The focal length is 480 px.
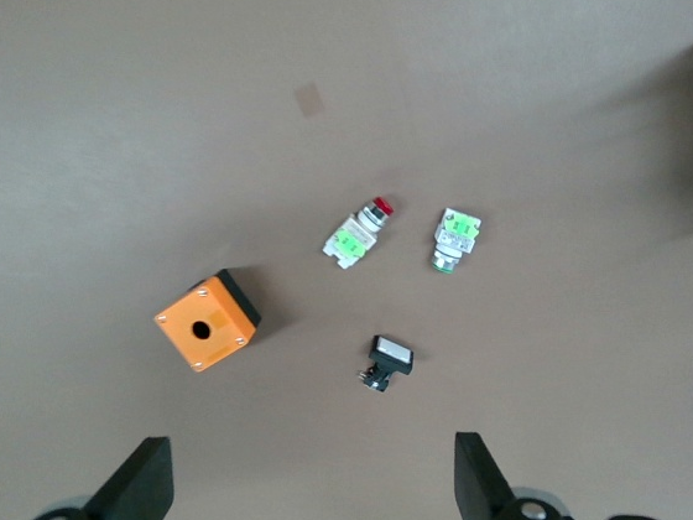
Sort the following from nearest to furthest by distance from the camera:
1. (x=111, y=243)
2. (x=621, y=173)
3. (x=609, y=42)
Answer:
(x=609, y=42), (x=621, y=173), (x=111, y=243)

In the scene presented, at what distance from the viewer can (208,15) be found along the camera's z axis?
0.478 meters

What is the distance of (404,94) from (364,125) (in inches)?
1.97

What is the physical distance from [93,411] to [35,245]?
0.743ft

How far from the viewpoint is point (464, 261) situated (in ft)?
1.742

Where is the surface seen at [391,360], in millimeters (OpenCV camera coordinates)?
(51, 113, 539)

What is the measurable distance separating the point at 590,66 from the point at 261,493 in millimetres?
640

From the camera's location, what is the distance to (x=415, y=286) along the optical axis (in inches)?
21.37

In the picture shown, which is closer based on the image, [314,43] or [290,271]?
[314,43]

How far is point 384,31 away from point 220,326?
34.1 centimetres

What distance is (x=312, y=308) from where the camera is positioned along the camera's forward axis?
0.559 m

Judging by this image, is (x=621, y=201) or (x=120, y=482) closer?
(x=120, y=482)

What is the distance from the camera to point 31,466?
654 mm

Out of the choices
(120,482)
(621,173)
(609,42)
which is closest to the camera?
(120,482)

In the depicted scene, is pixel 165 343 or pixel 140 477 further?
pixel 165 343

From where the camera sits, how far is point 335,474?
24.52 inches

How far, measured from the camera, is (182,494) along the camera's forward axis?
0.650 metres

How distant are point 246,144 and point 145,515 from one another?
16.98 inches

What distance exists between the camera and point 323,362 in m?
0.578

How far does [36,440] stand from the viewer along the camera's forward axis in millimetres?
641

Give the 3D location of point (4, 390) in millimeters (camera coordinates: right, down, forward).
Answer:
(-449, 171, 622)

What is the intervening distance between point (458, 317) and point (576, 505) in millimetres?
309

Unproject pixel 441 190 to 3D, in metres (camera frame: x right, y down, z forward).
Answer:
(0.101, -0.074, 0.511)
